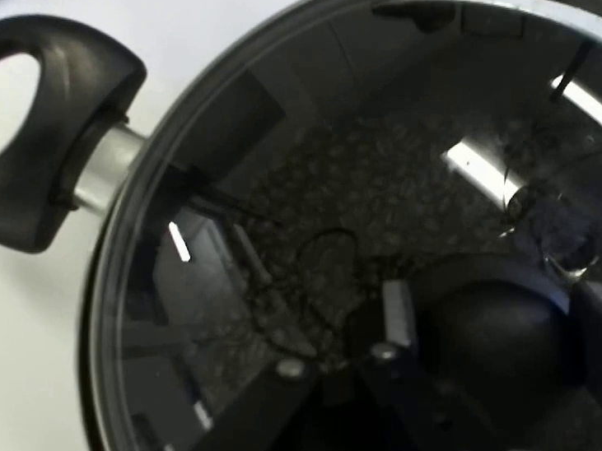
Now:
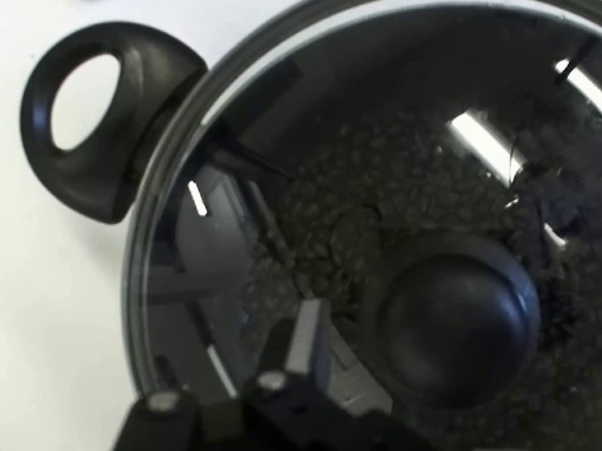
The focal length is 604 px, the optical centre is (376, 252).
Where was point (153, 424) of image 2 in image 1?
on the gripper
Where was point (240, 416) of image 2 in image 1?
on the gripper
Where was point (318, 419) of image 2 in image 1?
on the gripper
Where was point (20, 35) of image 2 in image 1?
out of view
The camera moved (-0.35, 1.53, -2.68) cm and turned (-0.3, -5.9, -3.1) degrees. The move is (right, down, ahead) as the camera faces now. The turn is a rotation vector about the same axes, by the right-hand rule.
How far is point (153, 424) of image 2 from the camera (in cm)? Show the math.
Same point in image 1: it moves with the camera, so can't triangulate
Depth ≈ 10.2 cm
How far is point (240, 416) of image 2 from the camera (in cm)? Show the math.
Same point in image 1: it moves with the camera, so can't triangulate
Depth ≈ 11.3 cm
